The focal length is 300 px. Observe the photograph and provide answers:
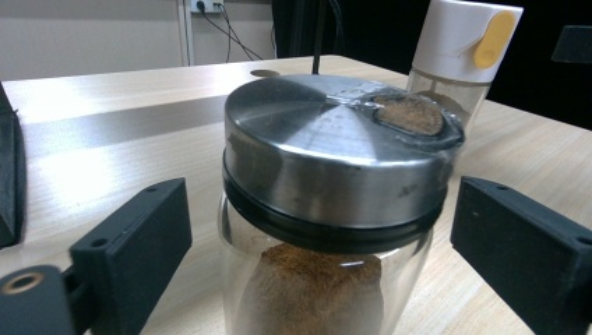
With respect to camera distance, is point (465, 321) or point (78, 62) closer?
point (465, 321)

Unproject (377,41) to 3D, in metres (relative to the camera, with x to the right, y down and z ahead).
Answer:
(0.354, -0.552, 1.313)

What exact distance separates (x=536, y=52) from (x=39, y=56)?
184.6 centimetres

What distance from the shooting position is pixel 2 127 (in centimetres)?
29.1

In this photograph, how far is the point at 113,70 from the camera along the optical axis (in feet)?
4.824

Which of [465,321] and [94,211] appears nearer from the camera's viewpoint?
[465,321]

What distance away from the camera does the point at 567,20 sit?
0.822 meters

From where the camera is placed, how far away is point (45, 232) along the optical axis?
0.594ft

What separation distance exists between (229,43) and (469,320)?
73.13 inches

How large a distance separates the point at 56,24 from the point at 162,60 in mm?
443

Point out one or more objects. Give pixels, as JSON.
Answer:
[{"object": "jar", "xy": [335, 161]}]

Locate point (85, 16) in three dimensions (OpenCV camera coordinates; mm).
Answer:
(-916, -663, 1311)

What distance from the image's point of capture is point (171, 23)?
1.525 meters

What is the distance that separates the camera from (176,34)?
156.7 centimetres

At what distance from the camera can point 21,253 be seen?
0.167m

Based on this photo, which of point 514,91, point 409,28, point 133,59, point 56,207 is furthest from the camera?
point 133,59

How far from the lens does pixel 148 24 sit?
146.9 centimetres

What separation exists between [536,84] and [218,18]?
148.0cm
